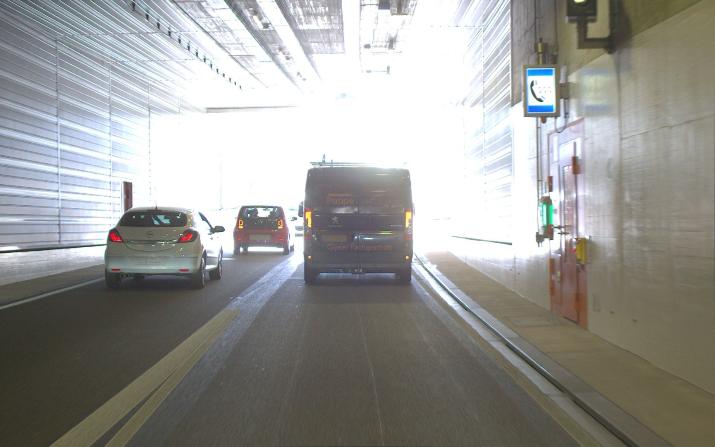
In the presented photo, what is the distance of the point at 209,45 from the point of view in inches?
1113

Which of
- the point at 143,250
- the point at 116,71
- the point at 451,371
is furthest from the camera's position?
the point at 116,71

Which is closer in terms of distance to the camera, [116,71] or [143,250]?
[143,250]

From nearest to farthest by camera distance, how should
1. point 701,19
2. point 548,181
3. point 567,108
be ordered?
point 701,19, point 567,108, point 548,181

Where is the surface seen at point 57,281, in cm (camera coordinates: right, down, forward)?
(-540, 112, 2310)

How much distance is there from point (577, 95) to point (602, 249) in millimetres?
2222

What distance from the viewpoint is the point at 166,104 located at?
36939mm

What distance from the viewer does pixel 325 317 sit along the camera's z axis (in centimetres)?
1670

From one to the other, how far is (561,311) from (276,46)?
45.5ft

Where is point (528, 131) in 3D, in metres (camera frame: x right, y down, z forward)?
(2.73, -1.37, 20.03)

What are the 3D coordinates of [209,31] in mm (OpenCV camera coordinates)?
(-2956, -3795, 25944)

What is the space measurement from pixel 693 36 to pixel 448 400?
356 cm

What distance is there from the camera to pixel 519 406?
949cm

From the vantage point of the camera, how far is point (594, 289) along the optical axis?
14.7 m

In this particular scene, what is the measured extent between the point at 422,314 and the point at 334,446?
914cm

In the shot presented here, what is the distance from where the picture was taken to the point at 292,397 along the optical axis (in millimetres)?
9971

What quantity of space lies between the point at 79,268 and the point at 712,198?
18.9m

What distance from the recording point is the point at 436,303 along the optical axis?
19.0 metres

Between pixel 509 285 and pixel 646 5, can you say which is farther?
pixel 509 285

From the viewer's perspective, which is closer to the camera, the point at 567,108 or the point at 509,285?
the point at 567,108

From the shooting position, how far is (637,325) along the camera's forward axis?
12.5 m

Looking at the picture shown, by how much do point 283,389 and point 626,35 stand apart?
16.7 feet

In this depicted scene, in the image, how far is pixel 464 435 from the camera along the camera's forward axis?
8.31 metres
